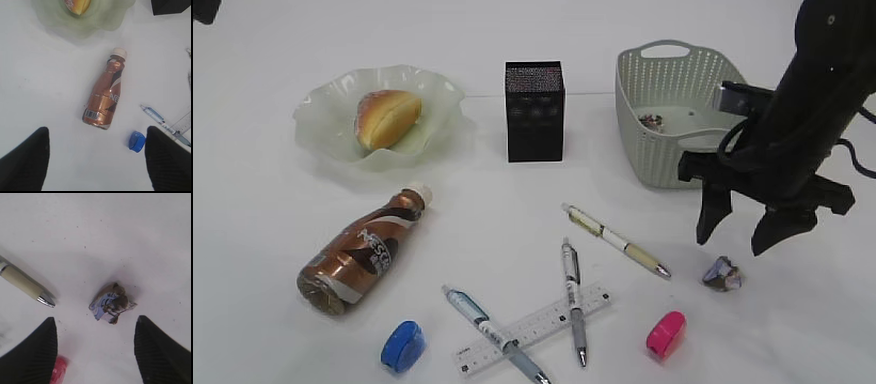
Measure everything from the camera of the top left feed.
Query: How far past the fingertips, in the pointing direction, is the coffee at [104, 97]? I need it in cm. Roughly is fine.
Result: 23 cm more.
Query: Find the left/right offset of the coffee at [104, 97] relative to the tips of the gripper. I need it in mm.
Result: 15 mm to the right to line up with the coffee at [104, 97].
